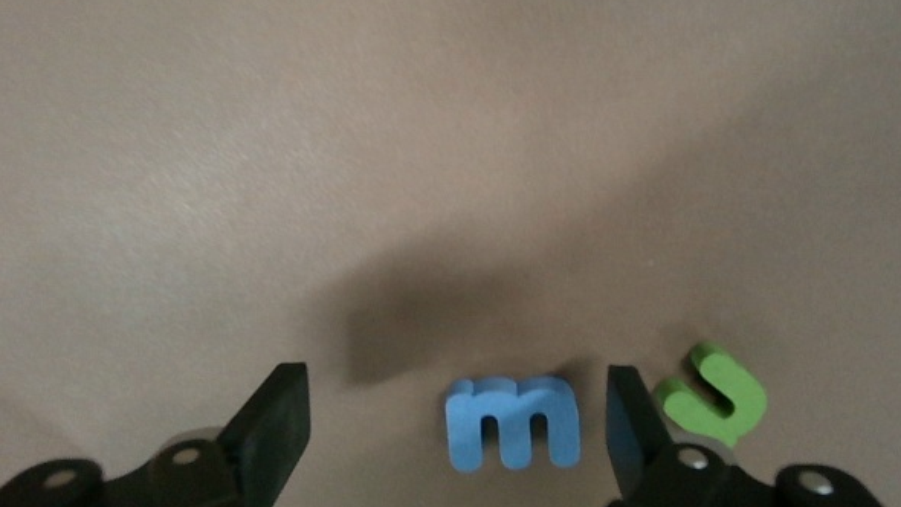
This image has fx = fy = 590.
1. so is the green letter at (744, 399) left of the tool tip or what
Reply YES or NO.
NO
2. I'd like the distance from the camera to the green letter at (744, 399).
Depth: 15.9 cm.
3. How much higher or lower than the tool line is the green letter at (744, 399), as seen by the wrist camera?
0.4 cm up in the tool frame.
